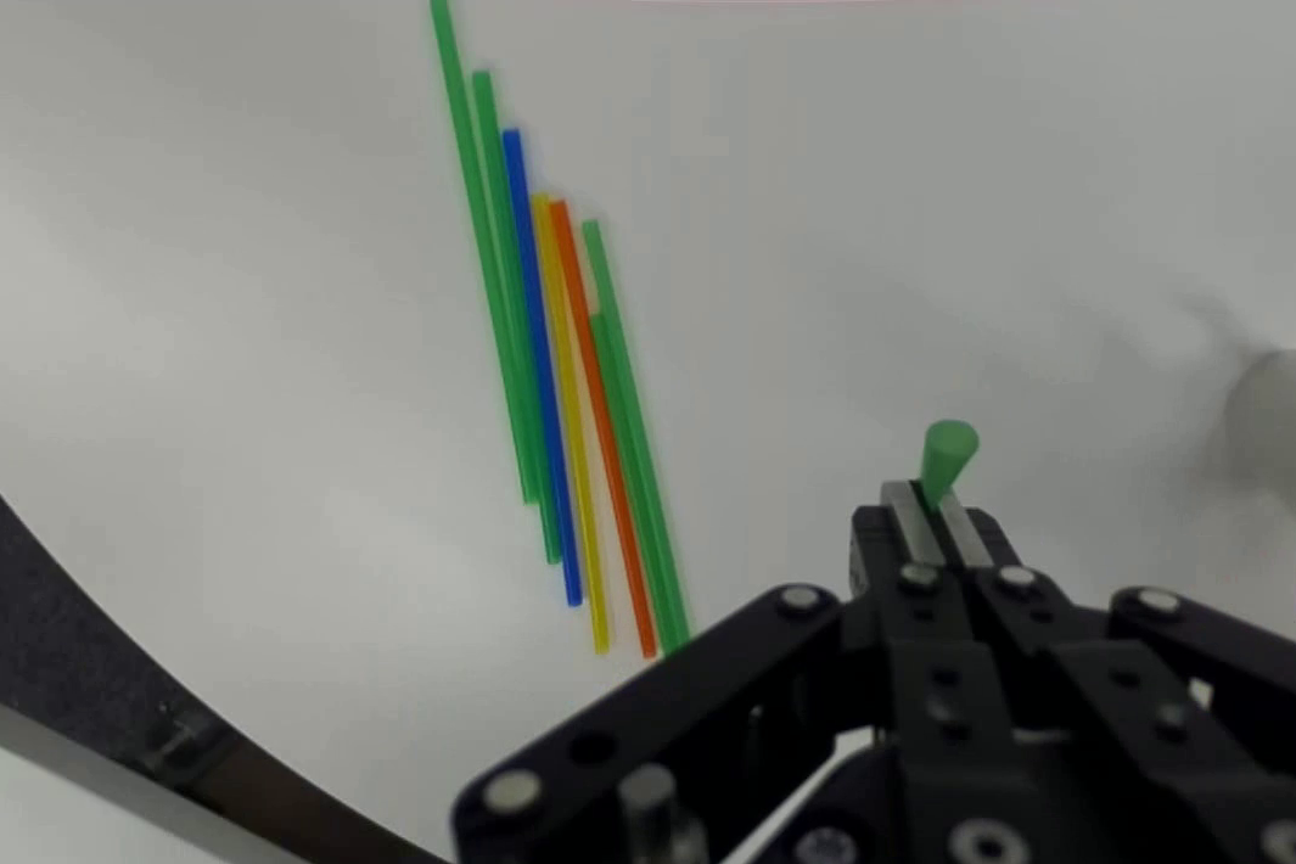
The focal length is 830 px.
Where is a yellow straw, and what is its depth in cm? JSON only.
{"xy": [538, 202], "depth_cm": 40.2}
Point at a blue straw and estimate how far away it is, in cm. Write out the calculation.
Position in the image: (510, 135)
Edges: (510, 129), (577, 605)
Size in pixels = sqrt((577 - 510)^2 + (605 - 129)^2) = 481 px
Physical size: about 24.8 cm
Distance = focal length * physical size / size in pixels = 830 * 24.8 / 481 = 42.8 cm
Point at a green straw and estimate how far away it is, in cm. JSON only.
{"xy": [592, 226], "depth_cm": 40.3}
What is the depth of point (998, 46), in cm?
36.6
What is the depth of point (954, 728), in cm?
8.8
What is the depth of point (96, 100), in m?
0.412
